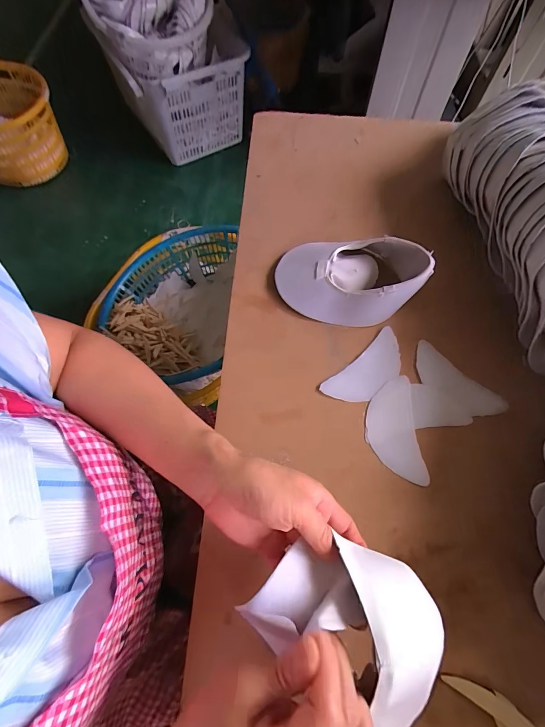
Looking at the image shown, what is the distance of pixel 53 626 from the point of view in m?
0.165

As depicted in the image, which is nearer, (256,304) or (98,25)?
(256,304)

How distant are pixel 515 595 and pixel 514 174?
0.423 metres

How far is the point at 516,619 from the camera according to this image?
0.291m

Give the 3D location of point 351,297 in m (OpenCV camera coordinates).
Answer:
(0.088, -0.074, 0.381)

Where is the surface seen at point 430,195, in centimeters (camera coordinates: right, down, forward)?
(24.2, -25.8, 52.0)

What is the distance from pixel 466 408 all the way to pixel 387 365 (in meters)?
0.092

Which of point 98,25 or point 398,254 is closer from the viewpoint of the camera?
point 398,254

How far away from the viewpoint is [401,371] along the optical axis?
0.375 meters

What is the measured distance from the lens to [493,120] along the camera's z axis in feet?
1.341

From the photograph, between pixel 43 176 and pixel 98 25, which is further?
pixel 43 176

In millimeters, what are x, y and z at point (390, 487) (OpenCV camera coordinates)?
(114, 120, 328)

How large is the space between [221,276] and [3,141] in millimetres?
1456

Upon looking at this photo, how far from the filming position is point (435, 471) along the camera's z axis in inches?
13.18

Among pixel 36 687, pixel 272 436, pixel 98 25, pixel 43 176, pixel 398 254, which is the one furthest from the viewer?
pixel 43 176

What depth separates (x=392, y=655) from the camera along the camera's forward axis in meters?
0.200

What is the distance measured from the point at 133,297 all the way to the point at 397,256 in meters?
0.917

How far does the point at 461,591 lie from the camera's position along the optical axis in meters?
0.298

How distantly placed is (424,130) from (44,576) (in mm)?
726

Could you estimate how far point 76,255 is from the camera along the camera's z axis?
1.604 meters

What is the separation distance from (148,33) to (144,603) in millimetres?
2293

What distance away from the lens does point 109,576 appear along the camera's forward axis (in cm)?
23.7

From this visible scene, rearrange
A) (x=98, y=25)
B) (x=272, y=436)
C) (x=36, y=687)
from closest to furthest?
(x=36, y=687)
(x=272, y=436)
(x=98, y=25)
